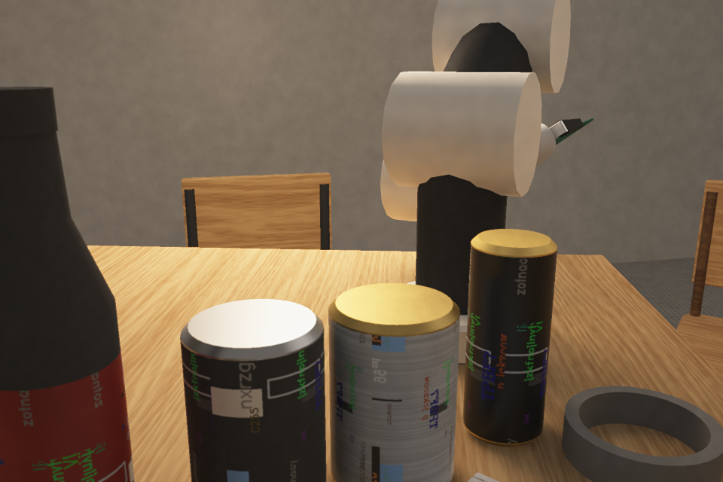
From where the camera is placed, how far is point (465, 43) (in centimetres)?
57.8

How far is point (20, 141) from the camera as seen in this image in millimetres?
254

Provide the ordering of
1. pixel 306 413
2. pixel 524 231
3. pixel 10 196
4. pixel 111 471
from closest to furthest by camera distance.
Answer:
1. pixel 10 196
2. pixel 111 471
3. pixel 306 413
4. pixel 524 231

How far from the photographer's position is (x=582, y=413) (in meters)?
0.438

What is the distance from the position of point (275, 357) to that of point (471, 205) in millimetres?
264

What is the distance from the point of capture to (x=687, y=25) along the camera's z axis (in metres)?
3.629

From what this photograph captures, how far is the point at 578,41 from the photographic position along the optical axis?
351.9 cm

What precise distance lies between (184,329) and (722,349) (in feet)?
5.547

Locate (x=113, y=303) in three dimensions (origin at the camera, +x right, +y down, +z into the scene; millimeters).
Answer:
(-109, 27, 290)

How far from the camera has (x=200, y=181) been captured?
1.844 metres

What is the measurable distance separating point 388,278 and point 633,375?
0.994 ft

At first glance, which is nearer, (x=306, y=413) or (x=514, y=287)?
(x=306, y=413)

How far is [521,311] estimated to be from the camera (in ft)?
1.309

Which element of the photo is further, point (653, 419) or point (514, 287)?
point (653, 419)

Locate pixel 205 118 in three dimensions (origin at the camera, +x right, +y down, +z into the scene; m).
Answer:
(-0.760, -0.595, 3.218)

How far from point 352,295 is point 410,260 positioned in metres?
0.444

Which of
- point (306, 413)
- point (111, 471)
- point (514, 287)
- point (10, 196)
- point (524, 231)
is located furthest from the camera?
point (524, 231)

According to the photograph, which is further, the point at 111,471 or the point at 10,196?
the point at 111,471

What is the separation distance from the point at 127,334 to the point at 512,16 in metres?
0.444

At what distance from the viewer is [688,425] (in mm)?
427

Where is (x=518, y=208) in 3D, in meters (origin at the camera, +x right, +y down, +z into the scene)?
(0.878, -0.179, 3.701)

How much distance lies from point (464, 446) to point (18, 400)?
271 millimetres

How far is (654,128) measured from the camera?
12.304 ft
